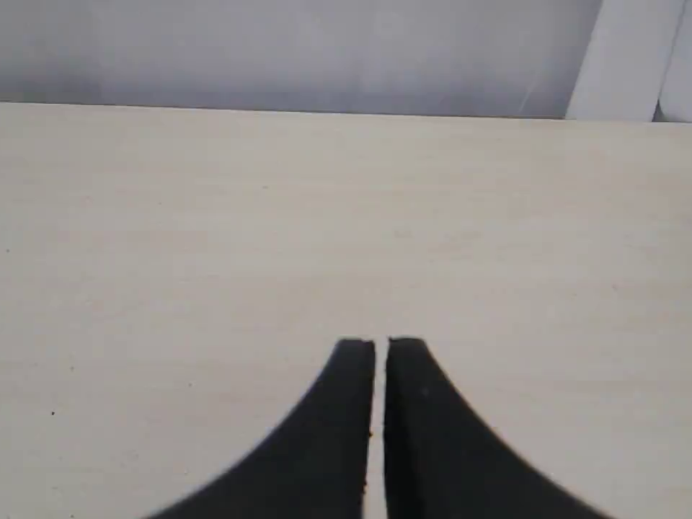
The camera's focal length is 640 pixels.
Is distance camera to the spot at pixel column 639, row 204 smaller than 40cm?
nope
Is distance camera to the spot at pixel column 623, row 484 smaller than 17cm?
nope
Is distance camera to the spot at pixel column 450, row 122 smaller than 50cm?
nope
